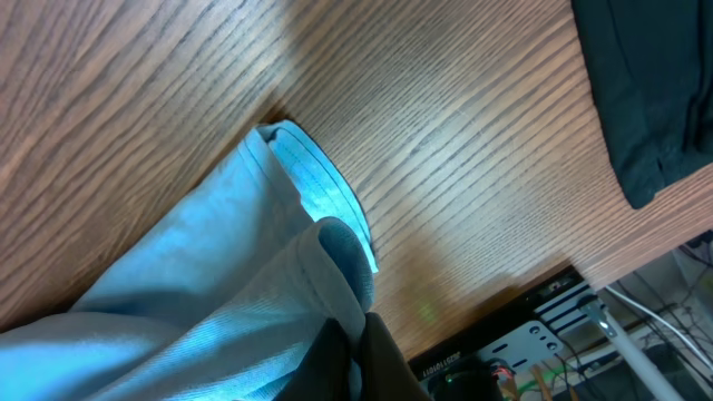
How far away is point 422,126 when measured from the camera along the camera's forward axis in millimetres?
228

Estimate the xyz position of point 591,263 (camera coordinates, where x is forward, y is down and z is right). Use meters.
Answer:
(0.324, 0.058, 0.215)

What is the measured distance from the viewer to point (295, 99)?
0.690 ft

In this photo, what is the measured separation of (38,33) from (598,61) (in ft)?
1.00

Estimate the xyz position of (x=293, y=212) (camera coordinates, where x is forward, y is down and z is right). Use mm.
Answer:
(221, 8, -36)

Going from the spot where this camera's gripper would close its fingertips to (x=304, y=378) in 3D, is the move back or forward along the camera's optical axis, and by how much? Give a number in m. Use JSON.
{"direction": "back", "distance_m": 0.035}

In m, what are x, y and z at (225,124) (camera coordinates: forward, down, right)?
(0.213, -0.044, -0.076)

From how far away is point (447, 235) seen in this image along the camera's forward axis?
284 millimetres

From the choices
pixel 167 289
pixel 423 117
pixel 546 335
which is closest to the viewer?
pixel 423 117

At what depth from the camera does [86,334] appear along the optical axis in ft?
0.84

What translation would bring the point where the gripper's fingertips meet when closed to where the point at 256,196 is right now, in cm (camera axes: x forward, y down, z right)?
(13.1, -3.6, -6.0)

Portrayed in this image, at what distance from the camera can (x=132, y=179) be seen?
227 mm

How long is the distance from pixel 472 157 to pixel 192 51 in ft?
0.60

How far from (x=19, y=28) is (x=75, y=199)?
0.10 meters

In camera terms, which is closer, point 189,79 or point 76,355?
point 189,79

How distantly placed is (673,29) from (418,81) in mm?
149

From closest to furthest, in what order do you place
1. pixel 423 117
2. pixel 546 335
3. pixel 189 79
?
pixel 189 79
pixel 423 117
pixel 546 335

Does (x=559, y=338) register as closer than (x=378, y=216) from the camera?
No

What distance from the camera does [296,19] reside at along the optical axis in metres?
0.19

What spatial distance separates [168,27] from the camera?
0.595 feet

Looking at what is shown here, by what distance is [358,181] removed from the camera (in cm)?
24.6

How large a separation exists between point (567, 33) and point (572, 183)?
11.2 cm

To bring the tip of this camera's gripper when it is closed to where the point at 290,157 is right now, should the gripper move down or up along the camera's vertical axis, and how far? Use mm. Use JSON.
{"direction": "up", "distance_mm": 61}

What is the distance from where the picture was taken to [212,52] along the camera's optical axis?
0.626 feet

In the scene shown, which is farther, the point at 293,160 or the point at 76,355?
the point at 76,355

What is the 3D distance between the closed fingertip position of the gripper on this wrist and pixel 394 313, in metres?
0.25

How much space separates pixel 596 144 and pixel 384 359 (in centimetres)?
25.6
